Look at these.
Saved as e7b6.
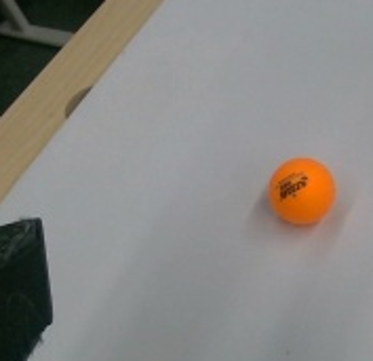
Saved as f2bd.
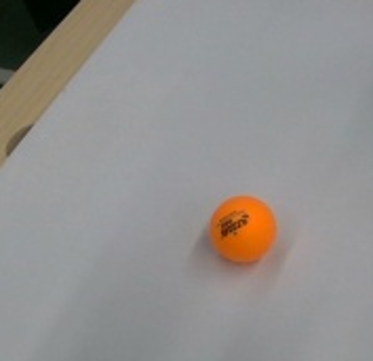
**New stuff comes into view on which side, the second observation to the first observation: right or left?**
left

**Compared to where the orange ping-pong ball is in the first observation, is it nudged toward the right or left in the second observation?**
left

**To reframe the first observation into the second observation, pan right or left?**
right

